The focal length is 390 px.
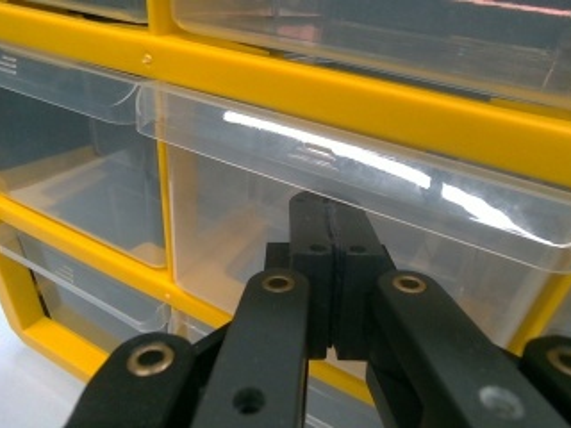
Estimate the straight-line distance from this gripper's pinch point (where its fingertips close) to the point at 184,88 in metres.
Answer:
0.059

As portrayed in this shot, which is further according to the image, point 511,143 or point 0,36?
point 0,36

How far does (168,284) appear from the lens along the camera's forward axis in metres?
0.163

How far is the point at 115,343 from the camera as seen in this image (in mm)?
225

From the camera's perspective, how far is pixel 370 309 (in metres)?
0.082

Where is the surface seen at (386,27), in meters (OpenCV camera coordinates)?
(0.023, -0.042, 0.086)

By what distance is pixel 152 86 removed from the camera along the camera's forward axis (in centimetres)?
11.8

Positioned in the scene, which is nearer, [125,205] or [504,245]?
[504,245]

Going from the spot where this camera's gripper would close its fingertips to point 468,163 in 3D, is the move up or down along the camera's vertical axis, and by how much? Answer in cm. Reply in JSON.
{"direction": "up", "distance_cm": 1.8}

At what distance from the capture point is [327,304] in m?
0.085

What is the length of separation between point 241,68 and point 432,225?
0.063m

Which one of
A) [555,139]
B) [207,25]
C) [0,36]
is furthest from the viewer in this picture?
[0,36]

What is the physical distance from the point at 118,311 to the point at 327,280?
0.132m

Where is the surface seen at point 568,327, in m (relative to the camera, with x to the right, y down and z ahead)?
(0.072, 0.029, 0.097)

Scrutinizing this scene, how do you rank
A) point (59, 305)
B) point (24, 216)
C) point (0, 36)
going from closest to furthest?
point (0, 36), point (24, 216), point (59, 305)

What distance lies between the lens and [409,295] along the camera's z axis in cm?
7.1

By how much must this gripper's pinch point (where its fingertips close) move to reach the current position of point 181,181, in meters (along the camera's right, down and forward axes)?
(-0.047, -0.018, 0.025)

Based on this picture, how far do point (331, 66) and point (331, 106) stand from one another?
0.46 inches

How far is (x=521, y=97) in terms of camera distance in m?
0.080

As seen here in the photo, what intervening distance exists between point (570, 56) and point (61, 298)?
263mm

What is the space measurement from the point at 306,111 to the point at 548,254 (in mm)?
65

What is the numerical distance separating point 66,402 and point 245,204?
0.675ft

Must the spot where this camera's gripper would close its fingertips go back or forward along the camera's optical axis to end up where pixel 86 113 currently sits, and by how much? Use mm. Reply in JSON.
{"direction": "forward", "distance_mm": 18}

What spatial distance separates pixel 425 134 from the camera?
87mm

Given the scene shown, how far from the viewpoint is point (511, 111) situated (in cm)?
8.0

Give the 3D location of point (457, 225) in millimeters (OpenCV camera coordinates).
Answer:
(35, 2, 79)

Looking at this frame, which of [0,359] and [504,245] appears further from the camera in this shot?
[0,359]
